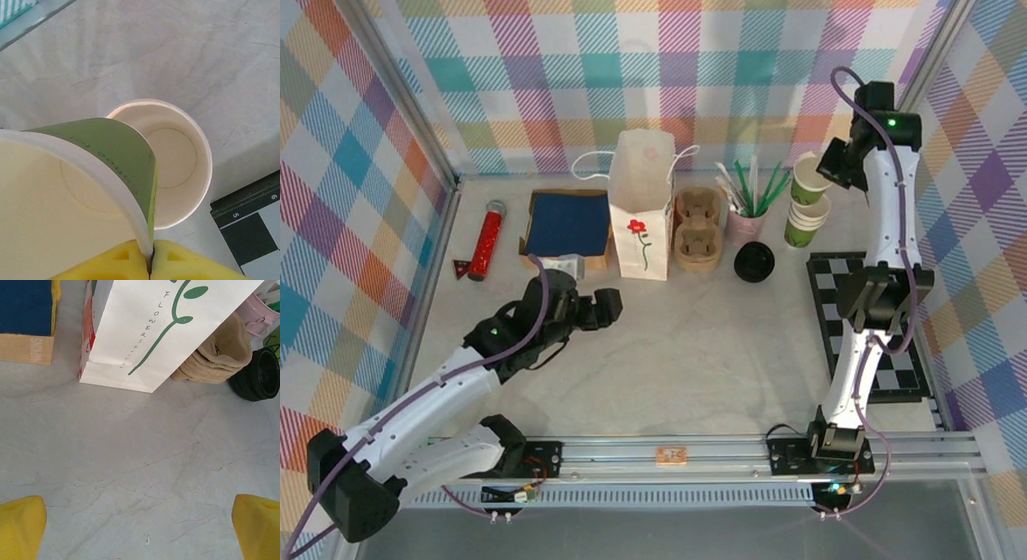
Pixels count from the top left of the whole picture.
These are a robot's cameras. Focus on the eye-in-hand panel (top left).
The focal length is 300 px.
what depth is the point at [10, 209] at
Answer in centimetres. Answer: 13.6cm
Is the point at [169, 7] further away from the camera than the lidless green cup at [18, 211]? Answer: Yep
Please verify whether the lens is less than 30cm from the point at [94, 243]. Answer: Yep
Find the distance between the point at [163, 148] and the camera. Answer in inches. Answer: 10.6in
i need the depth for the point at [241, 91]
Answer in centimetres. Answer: 32.8cm
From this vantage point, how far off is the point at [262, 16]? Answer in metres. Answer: 0.325m
